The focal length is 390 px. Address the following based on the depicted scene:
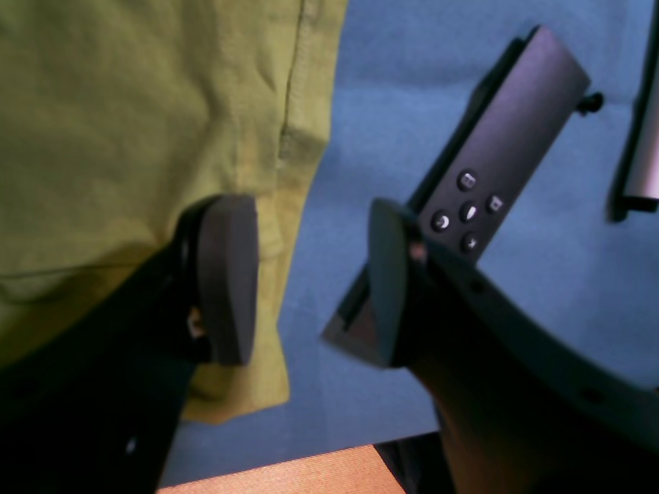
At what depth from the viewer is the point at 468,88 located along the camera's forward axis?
169mm

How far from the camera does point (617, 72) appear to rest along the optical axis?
0.197 meters

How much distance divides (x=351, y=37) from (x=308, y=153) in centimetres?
4.6

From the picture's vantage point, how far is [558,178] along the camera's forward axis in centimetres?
19.8

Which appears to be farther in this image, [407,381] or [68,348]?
[407,381]

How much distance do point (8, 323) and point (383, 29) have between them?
0.572ft

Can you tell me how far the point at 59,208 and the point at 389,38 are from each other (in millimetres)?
135

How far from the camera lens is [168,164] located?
0.437 ft

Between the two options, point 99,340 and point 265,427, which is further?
point 265,427

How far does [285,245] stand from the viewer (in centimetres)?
15.6

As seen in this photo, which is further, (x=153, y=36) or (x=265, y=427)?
(x=265, y=427)

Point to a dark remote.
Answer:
(495,175)

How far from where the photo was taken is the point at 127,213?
0.135 metres

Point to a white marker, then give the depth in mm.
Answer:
(655,110), 198 mm

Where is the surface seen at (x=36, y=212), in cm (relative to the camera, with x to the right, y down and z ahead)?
(-9.8, -1.2, 12.6)

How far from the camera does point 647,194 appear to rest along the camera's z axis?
0.653ft

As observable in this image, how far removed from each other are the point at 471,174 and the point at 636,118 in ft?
0.365

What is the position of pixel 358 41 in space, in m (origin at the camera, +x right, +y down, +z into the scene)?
(0.011, -0.078, 0.149)

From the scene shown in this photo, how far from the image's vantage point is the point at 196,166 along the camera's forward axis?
135mm
